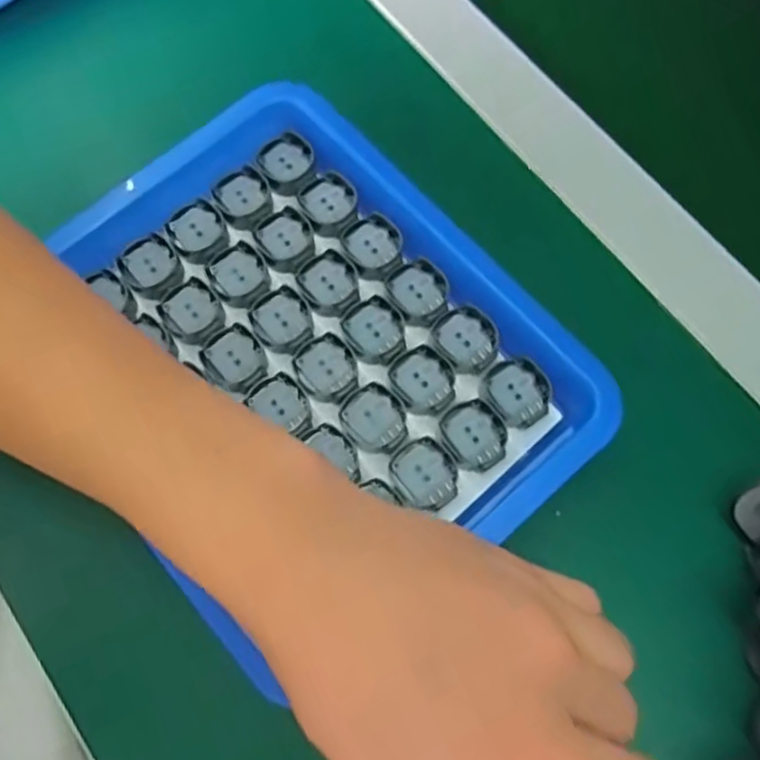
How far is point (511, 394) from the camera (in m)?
0.283
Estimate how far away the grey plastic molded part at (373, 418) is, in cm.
28.5
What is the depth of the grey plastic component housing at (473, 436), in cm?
28.2
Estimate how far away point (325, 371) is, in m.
0.289
